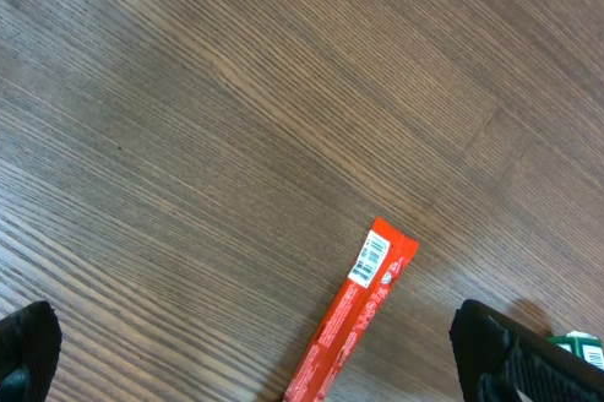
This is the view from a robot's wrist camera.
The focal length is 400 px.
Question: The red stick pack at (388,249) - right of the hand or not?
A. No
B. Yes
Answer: B. Yes

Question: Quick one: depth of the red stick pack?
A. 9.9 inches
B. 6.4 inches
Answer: A. 9.9 inches

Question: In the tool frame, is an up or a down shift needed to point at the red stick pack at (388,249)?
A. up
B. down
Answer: B. down

